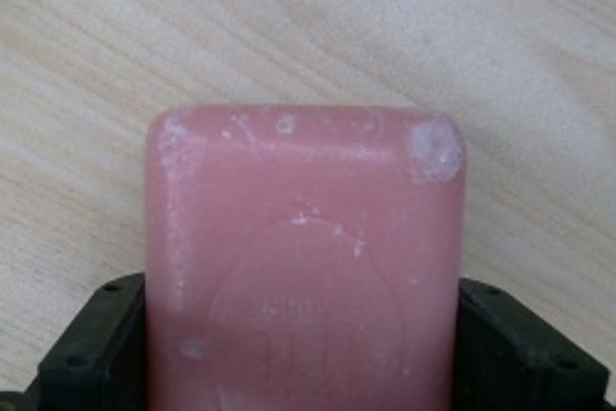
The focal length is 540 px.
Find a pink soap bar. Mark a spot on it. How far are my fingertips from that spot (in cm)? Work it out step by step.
Where the fingertips would meet: at (292, 311), depth ≈ 11.2 cm
Pink soap bar: at (304, 195), depth ≈ 7.7 cm
Ahead = object depth - fingertip depth = 7.7 - 11.2 = -3.5 cm
Right of the fingertips ≈ -0.1 cm
Down from the fingertips ≈ -1.9 cm
Straight-line distance = sqrt(ahead^2 + right^2 + down^2) = sqrt((-3.5)^2 + (-0.1)^2 + (-1.9)^2) = 4.0 cm
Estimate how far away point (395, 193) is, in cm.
7.7
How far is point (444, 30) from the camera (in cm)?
10.7
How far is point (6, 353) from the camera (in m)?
0.117
